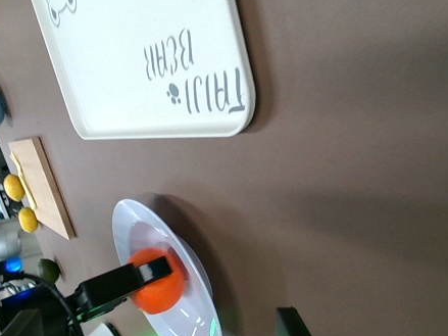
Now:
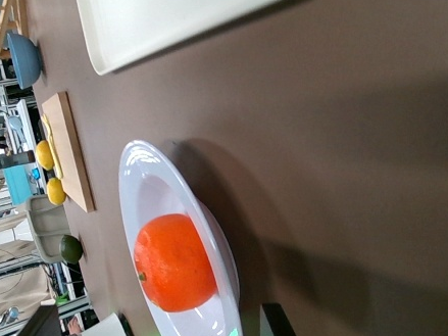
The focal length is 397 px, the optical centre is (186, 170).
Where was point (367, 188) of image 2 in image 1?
[279, 233]
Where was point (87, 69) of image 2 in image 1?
[65, 126]
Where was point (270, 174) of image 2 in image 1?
[226, 221]
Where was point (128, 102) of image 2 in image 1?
[110, 160]
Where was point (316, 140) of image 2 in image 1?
[251, 206]
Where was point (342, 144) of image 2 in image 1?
[264, 210]
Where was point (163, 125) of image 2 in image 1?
[144, 181]
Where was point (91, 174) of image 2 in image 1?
[70, 207]
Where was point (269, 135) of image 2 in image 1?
[223, 199]
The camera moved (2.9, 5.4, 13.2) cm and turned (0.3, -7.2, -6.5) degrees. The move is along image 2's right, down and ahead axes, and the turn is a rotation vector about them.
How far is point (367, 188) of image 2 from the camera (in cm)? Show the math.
Match in image 1: (279, 233)
Lens distortion: small
With the camera's turn undone = (279, 233) rotated by (-0.3, 7.2, 6.5) degrees = (325, 251)
Parallax in y = 251 - 188 = 63 px
Pixels from centre = 251 - 170 = 81 px
Depth = (focal length · move down - pixels from centre · move ahead) / parallax = (397 · 5.4 - 81 · 13.2) / 63 = (2143.8 - 1069.2) / 63 = 1074.6 / 63 = 17.1 cm
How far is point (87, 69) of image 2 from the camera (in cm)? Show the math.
Match in image 1: (65, 126)
Lens distortion: small
With the camera's turn undone = (65, 126) rotated by (-0.3, 7.2, 6.5) degrees = (123, 119)
Parallax in y = 119 - 69 = 50 px
Pixels from centre = 119 - 170 = -51 px
Depth = (focal length · move down - pixels from centre · move ahead) / parallax = (397 · 5.4 - (-51) · 13.2) / 50 = (2143.8 - (-673.2)) / 50 = 2817 / 50 = 56.3 cm
